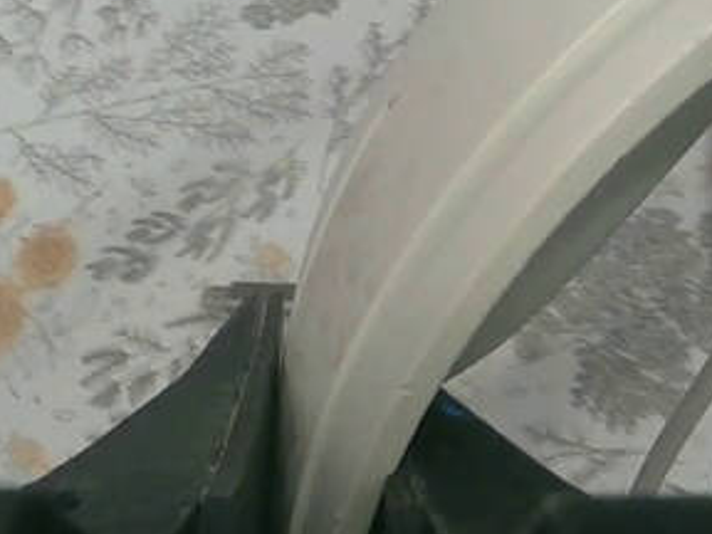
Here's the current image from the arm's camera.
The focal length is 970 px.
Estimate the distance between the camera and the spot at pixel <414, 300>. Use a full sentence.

The spot at pixel <414, 300> sits 3.5 in from the camera.

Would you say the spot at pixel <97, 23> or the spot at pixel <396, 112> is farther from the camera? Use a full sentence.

As for the spot at pixel <97, 23> and the spot at pixel <396, 112>, the farther away is the spot at pixel <97, 23>.

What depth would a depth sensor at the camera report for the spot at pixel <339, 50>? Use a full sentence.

The spot at pixel <339, 50> is at a depth of 17.6 in.

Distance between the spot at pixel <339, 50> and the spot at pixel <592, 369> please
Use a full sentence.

Measured point to point, the spot at pixel <339, 50> and the spot at pixel <592, 369> are 7.2 in apart.

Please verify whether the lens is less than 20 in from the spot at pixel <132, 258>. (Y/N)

Y.

